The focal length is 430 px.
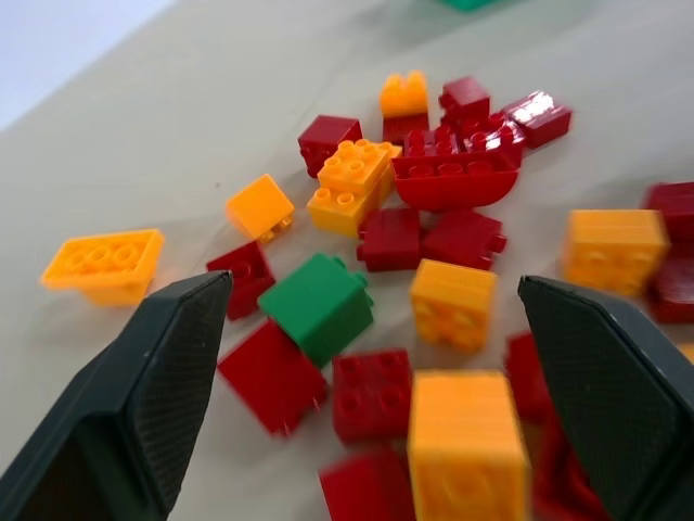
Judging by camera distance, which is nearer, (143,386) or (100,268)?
(143,386)

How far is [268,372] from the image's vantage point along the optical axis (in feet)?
0.575

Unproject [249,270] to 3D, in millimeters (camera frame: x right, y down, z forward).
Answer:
(-50, 5, 222)

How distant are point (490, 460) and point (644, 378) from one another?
0.053m

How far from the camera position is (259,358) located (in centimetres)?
17.7

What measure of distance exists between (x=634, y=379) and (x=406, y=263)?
0.154 meters

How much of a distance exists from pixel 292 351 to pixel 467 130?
159 mm

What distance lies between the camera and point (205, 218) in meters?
0.293

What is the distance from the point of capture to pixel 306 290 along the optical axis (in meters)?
0.189

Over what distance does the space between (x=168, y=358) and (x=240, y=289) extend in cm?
15.1

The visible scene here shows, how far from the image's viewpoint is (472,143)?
0.759ft

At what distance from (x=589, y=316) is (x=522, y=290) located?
0.099ft

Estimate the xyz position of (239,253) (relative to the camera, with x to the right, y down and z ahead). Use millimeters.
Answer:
(-58, -4, 231)

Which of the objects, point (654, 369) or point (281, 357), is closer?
point (654, 369)

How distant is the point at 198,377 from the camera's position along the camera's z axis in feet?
0.260

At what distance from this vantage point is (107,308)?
0.255 m

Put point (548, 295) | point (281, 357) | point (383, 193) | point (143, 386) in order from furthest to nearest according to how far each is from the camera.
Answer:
1. point (383, 193)
2. point (281, 357)
3. point (548, 295)
4. point (143, 386)

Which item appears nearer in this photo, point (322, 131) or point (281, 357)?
point (281, 357)

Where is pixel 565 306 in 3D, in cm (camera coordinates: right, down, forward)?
(4.3, 0.9, 8.3)

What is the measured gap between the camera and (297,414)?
174mm

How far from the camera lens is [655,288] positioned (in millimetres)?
173

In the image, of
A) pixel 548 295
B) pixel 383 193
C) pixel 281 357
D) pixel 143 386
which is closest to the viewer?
pixel 143 386

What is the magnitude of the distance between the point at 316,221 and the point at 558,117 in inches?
6.12
